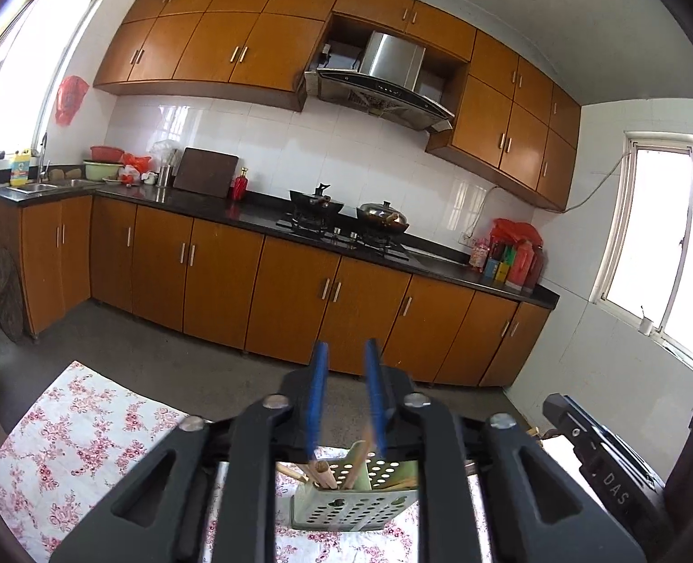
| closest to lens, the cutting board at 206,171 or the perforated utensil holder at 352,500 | the perforated utensil holder |
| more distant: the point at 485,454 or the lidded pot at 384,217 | the lidded pot at 384,217 |
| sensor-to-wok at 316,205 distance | 1364mm |
